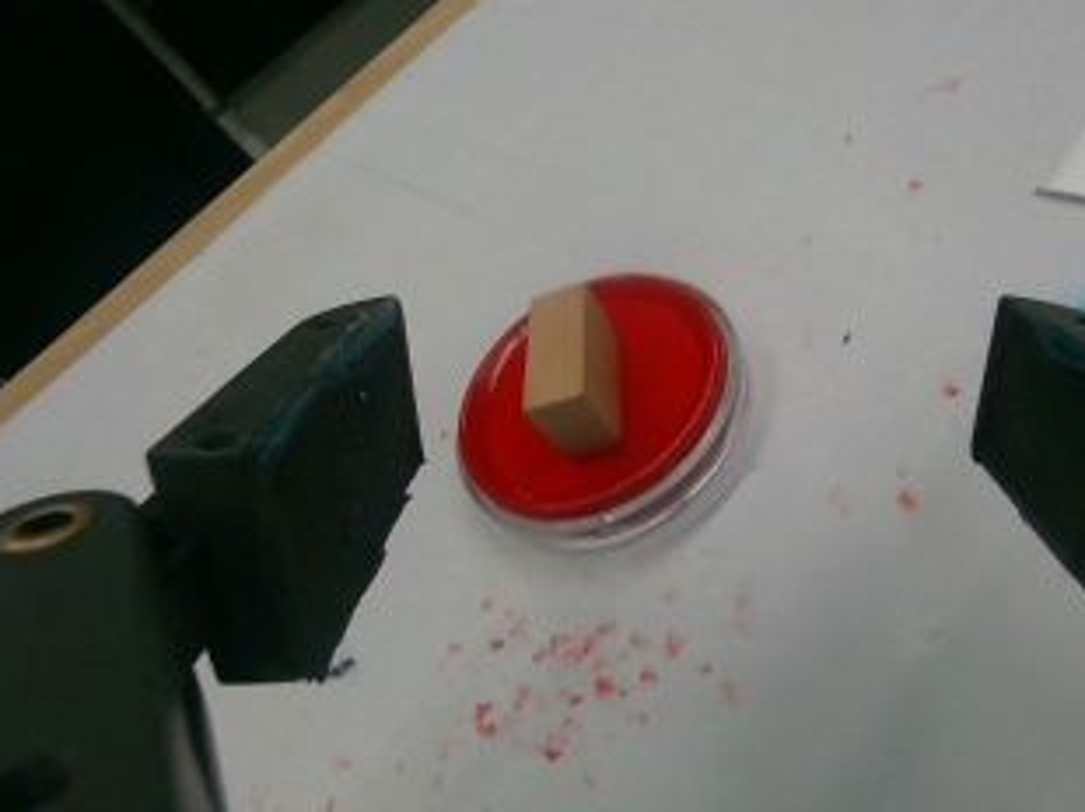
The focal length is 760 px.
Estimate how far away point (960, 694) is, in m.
0.137
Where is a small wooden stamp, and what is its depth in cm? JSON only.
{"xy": [572, 365], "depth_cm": 17.0}
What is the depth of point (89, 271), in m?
1.563
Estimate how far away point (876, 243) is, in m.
0.209
